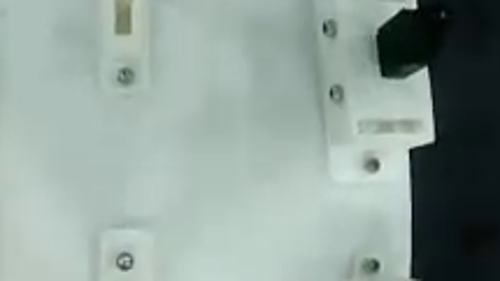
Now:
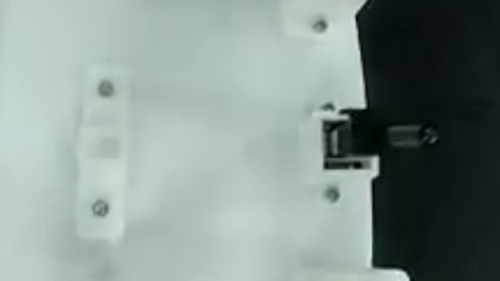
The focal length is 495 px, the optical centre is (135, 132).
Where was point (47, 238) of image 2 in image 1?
out of view
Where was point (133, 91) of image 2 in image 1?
[157, 256]
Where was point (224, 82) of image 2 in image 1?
[260, 240]
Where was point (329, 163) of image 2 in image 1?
out of view
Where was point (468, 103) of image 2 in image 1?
out of view
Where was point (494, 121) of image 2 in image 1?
out of view
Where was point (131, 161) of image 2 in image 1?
out of view
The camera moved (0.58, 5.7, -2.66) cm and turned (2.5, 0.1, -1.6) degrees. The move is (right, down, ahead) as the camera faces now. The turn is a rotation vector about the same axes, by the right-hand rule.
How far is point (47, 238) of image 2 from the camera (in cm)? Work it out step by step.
Same point in image 1: out of view, so can't triangulate
Depth ≈ 15.8 cm
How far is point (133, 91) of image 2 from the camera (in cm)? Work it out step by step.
Same point in image 1: (157, 256)
Lens distortion: small
Corrected for the turn = (157, 256) rotated by (-2.5, -0.1, 1.6) degrees = (153, 280)
Parallax in y = 280 - 91 = 189 px
Pixels from centre = 280 - 132 = 148 px
Depth = (focal length · move down - pixels from centre · move ahead) / parallax = (495 · 5.7 - 148 · (-2.66)) / 189 = (2821.5 - (-393.68)) / 189 = 3215.18 / 189 = 17.0 cm
